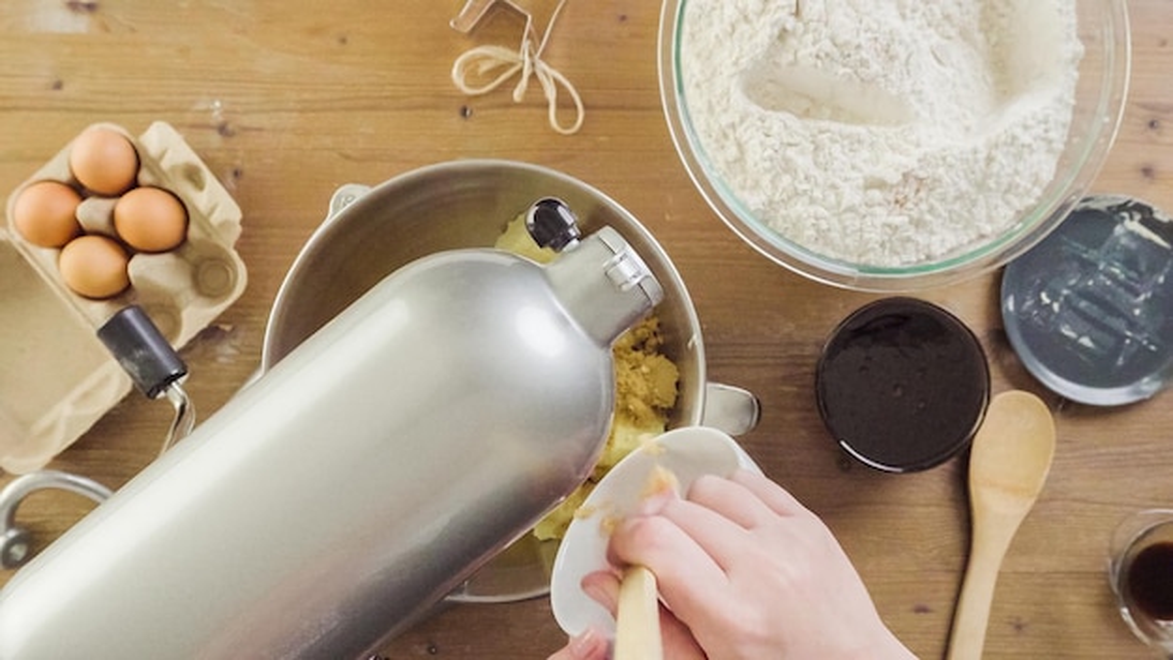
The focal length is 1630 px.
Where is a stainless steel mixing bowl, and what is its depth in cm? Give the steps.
Position in the image: (478, 224)
Edge pixels: (332, 205), (737, 434)
Size in the image = √((737 - 332)² + (434 - 205)²) = 465 px
Physical size ≈ 25.7 cm
Distance = focal length × physical size / size in the image = 1630 × 25.7 / 465 = 90.1 cm
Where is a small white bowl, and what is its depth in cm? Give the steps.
Position in the image: (621, 503)
Edge pixels: (551, 606), (707, 428)
Size in the image = √((707 - 551)² + (606 - 428)²) = 237 px
Physical size ≈ 12.6 cm
Distance = focal length × physical size / size in the image = 1630 × 12.6 / 237 = 86.7 cm
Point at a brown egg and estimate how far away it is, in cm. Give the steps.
Position in the image: (150, 220)
Edge pixels: (115, 209), (186, 229)
Size in the image = √((186 - 115)² + (229 - 209)²) = 74 px
Physical size ≈ 4.3 cm
Distance = focal length × physical size / size in the image = 1630 × 4.3 / 74 = 94.7 cm
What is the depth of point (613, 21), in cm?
98.4
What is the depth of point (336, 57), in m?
0.98
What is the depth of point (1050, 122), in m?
0.90
